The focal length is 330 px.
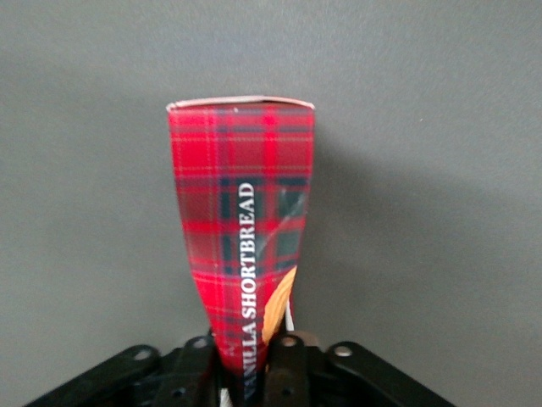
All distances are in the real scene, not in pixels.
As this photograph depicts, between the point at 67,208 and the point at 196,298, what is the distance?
0.108 metres

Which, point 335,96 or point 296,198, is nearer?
point 296,198

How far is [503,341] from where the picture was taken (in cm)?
22.7

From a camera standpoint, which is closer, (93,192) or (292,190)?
(292,190)

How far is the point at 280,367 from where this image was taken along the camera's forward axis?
9.7cm

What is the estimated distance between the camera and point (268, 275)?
10.6 cm

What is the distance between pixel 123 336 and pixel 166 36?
8.42 inches

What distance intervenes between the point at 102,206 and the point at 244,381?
0.161 metres

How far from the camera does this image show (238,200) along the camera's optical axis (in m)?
0.098

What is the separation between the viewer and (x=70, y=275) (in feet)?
0.781

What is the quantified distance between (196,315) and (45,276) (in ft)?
0.379

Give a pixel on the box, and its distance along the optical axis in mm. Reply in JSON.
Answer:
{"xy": [241, 203], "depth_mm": 99}

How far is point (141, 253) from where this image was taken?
22.8 cm

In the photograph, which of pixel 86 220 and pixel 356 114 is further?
pixel 86 220

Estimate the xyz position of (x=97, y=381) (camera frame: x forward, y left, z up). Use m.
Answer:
(0.097, 0.052, -0.051)

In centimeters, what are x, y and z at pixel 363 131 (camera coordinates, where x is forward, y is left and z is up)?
(19.1, -5.2, 4.5)

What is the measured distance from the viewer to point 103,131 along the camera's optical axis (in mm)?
203

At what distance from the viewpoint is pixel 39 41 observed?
0.190 meters
